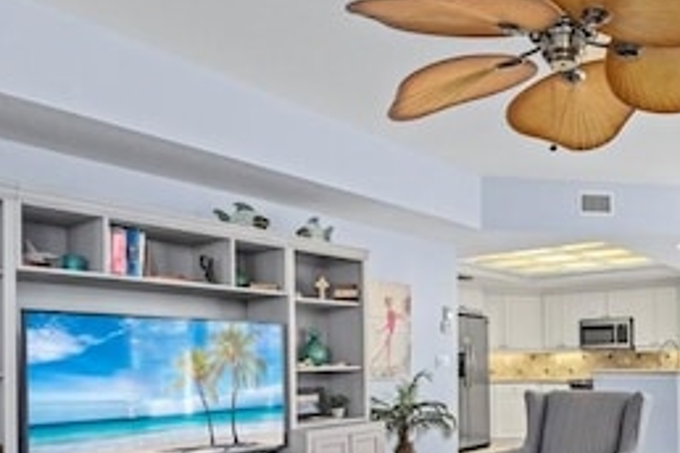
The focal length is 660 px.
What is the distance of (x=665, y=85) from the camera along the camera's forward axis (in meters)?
1.74

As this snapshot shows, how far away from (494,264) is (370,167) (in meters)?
2.95

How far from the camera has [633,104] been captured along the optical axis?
1870mm

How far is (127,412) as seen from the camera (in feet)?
11.0

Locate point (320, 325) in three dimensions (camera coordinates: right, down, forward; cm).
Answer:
(-10, 68, 455)

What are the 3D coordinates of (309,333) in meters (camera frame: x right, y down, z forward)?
(-0.17, 0.72, 4.47)

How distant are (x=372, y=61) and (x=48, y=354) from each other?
1.92 m

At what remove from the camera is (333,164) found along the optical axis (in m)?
4.11

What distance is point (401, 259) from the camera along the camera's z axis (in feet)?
17.3

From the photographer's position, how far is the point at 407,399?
465cm

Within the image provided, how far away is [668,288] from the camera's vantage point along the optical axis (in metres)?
7.16

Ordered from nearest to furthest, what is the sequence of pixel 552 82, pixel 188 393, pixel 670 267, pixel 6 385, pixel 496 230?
1. pixel 552 82
2. pixel 6 385
3. pixel 188 393
4. pixel 496 230
5. pixel 670 267

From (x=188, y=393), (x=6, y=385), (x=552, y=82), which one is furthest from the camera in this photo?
(x=188, y=393)

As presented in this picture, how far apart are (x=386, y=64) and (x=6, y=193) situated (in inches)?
65.2

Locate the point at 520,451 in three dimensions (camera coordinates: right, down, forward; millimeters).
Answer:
(984, 1242, 3378)

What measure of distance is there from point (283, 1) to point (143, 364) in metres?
1.79

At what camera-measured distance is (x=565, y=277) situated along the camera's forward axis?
7.44m

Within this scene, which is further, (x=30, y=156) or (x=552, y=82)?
(x=30, y=156)

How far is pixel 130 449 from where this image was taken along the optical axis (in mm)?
3314

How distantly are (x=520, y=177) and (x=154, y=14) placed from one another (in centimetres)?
281

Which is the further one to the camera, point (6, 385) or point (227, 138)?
point (227, 138)

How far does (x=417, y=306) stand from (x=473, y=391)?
271cm

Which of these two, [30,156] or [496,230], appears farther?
[496,230]
